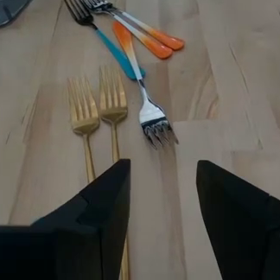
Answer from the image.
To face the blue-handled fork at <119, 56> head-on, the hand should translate 3.7 cm left and 2.2 cm up.
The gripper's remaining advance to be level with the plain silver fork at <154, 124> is 14.8 cm.
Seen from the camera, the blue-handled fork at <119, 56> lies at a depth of 31.5 cm.
